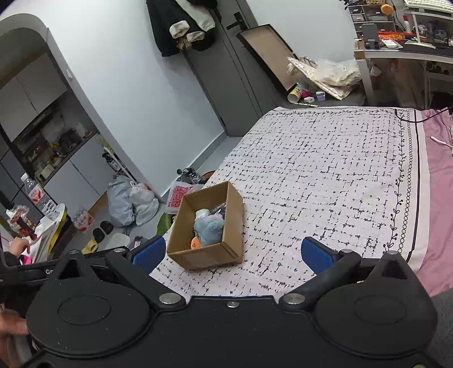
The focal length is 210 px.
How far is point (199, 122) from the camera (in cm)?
181.0
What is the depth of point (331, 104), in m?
0.836
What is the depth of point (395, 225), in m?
0.335
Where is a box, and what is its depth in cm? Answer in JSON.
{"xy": [208, 256], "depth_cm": 43.7}
